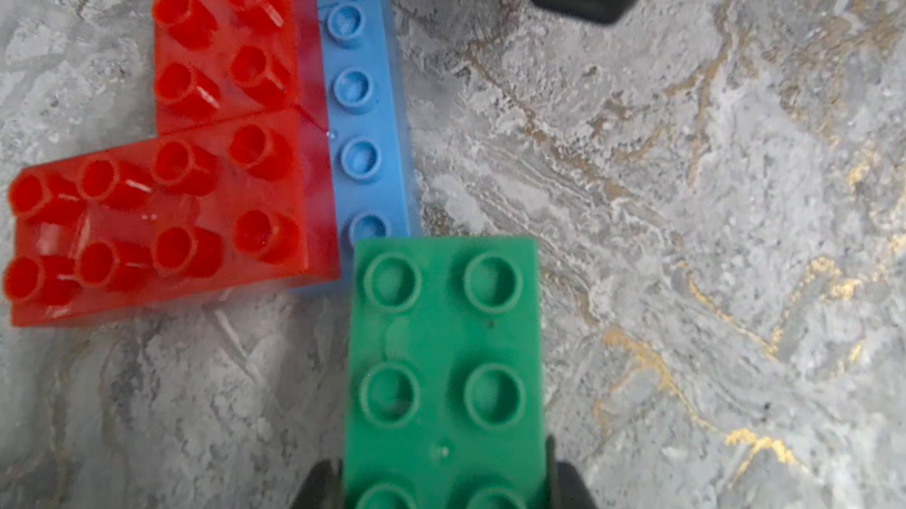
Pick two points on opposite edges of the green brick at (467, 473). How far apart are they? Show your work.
True span ≈ 3.0 cm
Endpoints: (344, 473), (545, 473)
Span in the image = 545 − 344 = 201 px
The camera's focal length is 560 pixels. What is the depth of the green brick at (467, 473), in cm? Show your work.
Depth = focal length × true span / span in the image = 560 × 3.0 / 201 = 8.4 cm
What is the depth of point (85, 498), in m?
0.14
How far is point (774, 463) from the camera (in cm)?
12.0
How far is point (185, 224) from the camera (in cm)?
10.9
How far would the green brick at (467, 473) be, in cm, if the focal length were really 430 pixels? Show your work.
Depth = focal length × true span / span in the image = 430 × 3.0 / 201 = 6.4 cm
